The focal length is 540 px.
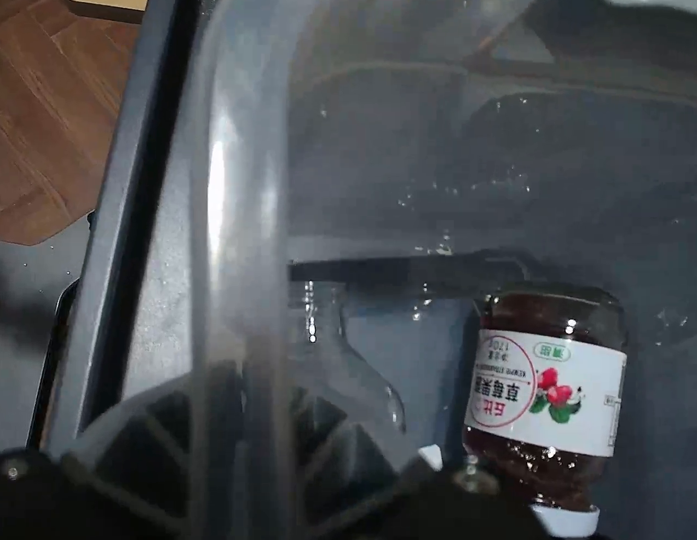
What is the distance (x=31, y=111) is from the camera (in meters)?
0.97

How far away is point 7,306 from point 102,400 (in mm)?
828

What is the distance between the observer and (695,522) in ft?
0.94

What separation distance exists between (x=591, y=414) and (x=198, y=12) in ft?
0.87

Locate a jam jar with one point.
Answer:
[545,382]

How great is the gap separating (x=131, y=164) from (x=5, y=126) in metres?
1.01

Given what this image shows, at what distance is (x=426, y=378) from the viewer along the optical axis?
0.864 ft

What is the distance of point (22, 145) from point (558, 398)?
108.1cm

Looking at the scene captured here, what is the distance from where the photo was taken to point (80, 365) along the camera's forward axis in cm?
17.4

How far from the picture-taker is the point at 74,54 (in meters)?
1.01

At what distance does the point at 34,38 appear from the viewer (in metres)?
0.99

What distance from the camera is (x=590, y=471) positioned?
0.722 ft

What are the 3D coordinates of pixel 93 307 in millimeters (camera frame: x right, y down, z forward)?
(-89, 15, 178)

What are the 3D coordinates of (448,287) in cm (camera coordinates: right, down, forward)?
(4.9, 0.9, 26.9)

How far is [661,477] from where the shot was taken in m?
0.29
